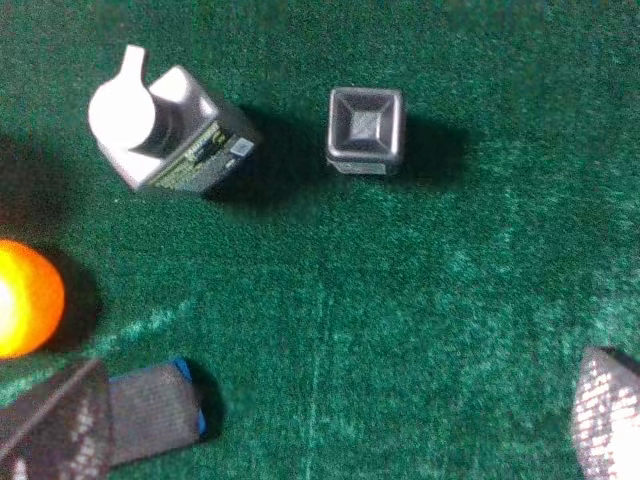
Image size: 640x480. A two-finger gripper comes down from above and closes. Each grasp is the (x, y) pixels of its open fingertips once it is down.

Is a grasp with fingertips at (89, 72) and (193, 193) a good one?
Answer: Yes

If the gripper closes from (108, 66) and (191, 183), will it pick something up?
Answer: Yes

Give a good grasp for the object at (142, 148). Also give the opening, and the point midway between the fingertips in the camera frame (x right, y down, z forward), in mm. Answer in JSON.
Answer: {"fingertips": [[92, 169], [214, 63]], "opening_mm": 82, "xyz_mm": [-83, -63, 304]}

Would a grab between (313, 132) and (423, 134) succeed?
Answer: Yes

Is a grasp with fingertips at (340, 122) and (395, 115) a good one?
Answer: No

